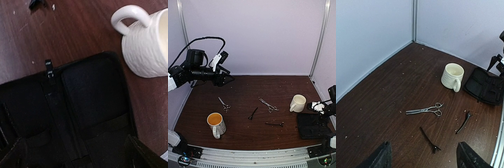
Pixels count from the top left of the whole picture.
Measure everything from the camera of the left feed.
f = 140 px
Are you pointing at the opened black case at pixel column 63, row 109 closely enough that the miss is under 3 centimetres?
No.

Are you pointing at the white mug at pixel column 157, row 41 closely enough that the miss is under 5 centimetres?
No.

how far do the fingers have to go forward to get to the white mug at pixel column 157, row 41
Looks like 85 millimetres.

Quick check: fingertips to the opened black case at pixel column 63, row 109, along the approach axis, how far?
Still 91 millimetres.

